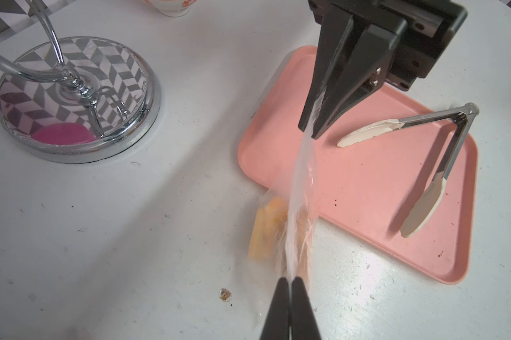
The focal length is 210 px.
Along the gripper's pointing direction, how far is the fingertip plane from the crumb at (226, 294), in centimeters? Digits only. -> 7.3
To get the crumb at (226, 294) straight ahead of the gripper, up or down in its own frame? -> down
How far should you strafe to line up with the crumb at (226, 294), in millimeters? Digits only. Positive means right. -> -52
